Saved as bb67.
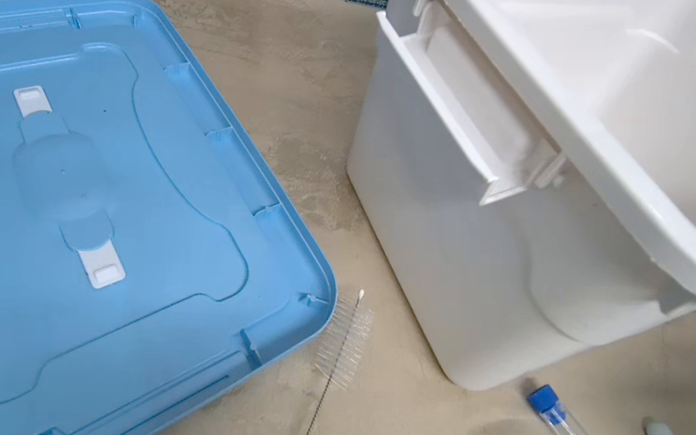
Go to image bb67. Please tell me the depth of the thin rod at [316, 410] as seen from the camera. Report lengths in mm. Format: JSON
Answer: {"answer_mm": 245}
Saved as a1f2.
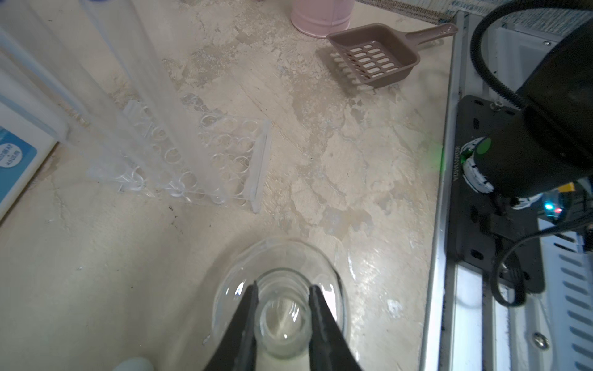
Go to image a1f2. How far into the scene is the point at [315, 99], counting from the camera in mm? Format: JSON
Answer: {"answer_mm": 254}
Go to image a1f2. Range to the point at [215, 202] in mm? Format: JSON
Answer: {"answer_mm": 192}
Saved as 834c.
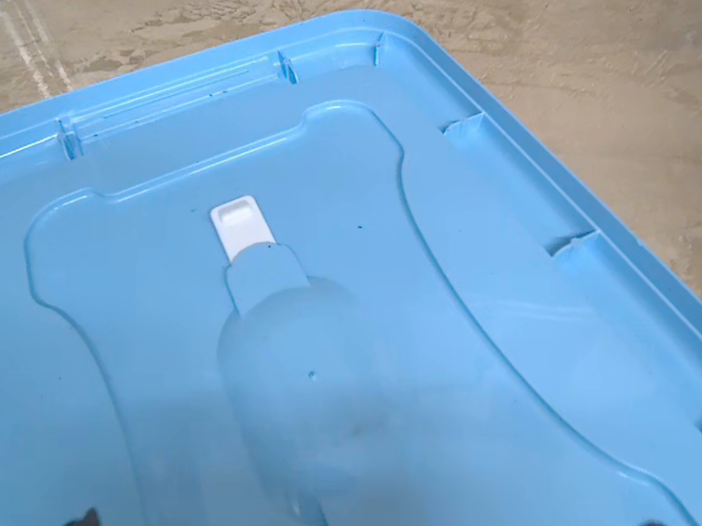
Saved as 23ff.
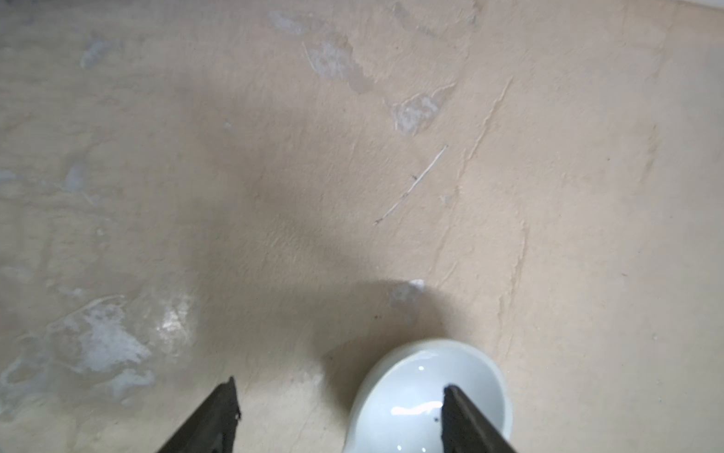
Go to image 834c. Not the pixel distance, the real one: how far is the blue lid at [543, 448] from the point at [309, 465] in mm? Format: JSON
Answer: {"answer_mm": 71}
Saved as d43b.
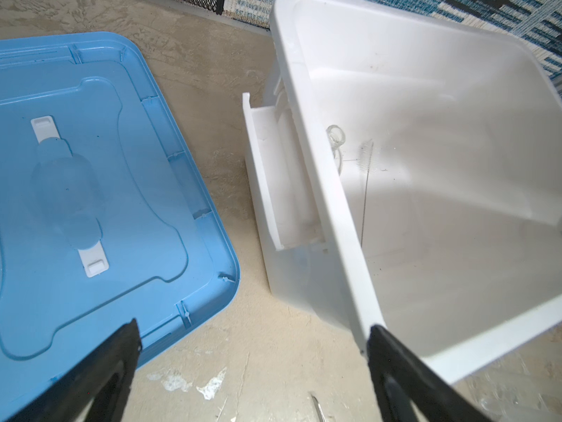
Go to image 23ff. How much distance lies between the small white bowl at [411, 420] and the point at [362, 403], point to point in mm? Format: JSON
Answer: {"answer_mm": 34}
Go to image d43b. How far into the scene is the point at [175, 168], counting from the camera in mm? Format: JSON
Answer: {"answer_mm": 258}
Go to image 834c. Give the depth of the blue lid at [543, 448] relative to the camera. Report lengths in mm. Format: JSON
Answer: {"answer_mm": 165}
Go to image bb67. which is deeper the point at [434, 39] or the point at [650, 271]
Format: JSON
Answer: {"answer": "point at [434, 39]"}
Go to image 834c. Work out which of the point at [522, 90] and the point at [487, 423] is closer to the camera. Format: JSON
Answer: {"answer": "point at [487, 423]"}
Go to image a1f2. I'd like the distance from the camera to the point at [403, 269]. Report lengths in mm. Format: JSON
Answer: {"answer_mm": 176}
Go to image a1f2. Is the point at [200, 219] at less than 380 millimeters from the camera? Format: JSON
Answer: {"answer": true}
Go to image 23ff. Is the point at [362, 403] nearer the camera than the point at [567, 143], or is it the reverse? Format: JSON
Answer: {"answer": "point at [362, 403]"}
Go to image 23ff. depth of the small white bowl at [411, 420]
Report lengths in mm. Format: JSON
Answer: {"answer_mm": 125}
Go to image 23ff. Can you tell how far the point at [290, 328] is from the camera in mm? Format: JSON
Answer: {"answer_mm": 117}
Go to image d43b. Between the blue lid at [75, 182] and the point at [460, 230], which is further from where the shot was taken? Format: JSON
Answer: {"answer": "point at [460, 230]"}
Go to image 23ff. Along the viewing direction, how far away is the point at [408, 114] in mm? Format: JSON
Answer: {"answer_mm": 121}
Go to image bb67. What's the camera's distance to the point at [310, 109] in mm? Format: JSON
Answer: {"answer_mm": 391}
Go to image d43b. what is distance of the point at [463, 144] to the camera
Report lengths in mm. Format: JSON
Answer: {"answer_mm": 350}
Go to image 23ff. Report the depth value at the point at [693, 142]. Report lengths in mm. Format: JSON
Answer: {"answer_mm": 167}
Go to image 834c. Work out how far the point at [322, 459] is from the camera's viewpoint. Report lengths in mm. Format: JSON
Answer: {"answer_mm": 164}
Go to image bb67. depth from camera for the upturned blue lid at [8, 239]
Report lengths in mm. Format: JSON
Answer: {"answer_mm": 238}
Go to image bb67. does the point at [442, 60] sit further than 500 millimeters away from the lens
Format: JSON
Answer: {"answer": false}
